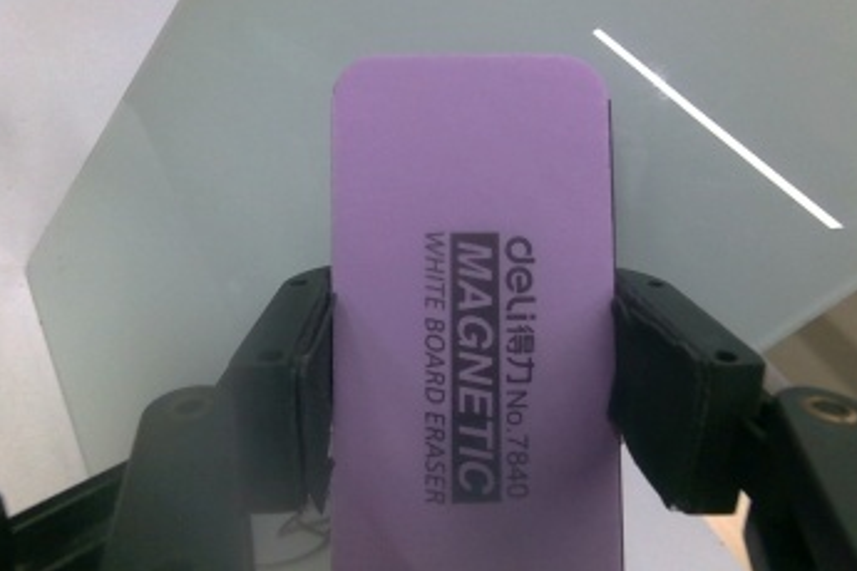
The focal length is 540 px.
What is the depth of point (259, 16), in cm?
18.1
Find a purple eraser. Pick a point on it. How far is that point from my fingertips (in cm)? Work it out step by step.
Where the fingertips would meet: pixel (464, 306), depth: about 11.2 cm
Purple eraser: pixel (475, 485), depth: about 8.0 cm
Forward = object depth - fingertip depth = 8.0 - 11.2 = -3.2 cm
Right of the fingertips: about -0.1 cm
Down from the fingertips: about 2.5 cm
Total distance = sqrt(forward^2 + right^2 + down^2) = sqrt((-3.2)^2 + (-0.1)^2 + 2.5^2) = 4.1 cm
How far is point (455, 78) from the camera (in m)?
0.085
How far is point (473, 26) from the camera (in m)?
0.136
